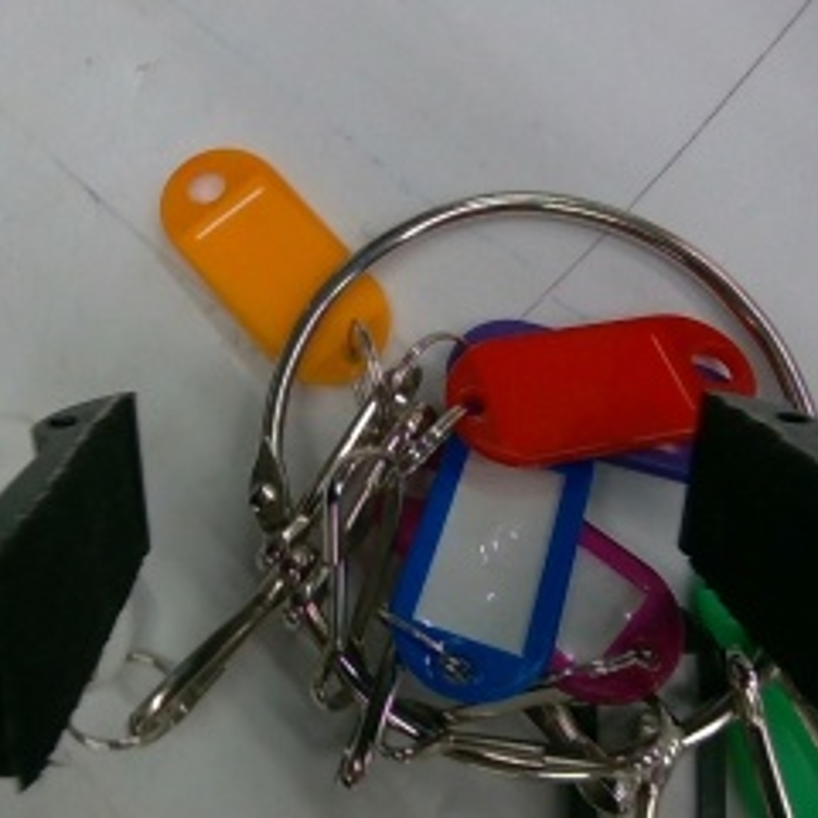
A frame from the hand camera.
[request] What's the real length of the red tag at <574, 393>, longest dimension? A rough figure will do.
[reply] 0.05m.
